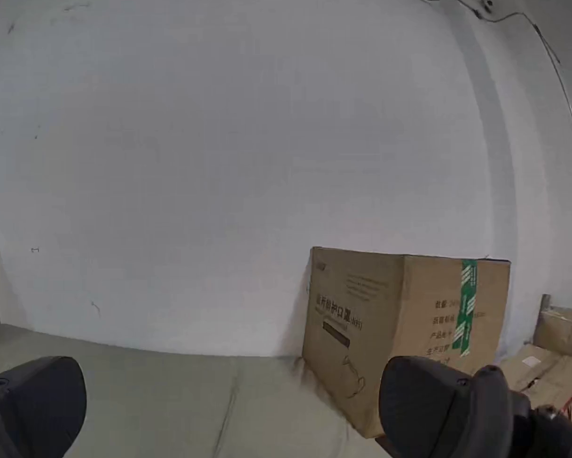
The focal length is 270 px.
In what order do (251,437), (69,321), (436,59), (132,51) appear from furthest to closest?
(436,59), (132,51), (69,321), (251,437)

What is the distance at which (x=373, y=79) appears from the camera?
51.23 inches

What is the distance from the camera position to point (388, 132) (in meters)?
1.304

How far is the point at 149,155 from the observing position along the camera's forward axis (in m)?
0.992

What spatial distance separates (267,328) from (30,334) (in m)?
1.094

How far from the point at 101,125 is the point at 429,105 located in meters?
1.793

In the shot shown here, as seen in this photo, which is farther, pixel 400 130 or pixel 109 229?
pixel 400 130

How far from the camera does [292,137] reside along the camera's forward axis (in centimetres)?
116.4

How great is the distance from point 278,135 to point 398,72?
0.911 meters

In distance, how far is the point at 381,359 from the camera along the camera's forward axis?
60.4 cm

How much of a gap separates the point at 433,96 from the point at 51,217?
2.193m

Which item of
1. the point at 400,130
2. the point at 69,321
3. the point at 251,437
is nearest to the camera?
the point at 251,437

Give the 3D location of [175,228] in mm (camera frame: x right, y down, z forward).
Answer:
(-447, -4, 1015)

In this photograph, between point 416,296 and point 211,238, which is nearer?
point 416,296

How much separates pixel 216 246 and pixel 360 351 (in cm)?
67.6

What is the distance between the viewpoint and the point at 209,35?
1076mm

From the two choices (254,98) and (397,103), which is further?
(397,103)

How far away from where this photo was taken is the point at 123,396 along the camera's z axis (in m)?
0.575

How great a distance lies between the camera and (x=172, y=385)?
71.2cm

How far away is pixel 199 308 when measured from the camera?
3.372 feet

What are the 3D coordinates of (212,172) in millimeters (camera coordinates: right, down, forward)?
(-302, -239, 1065)

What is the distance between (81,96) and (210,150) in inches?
28.16

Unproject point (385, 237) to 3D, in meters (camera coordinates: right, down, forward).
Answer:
(0.490, 0.040, 1.271)
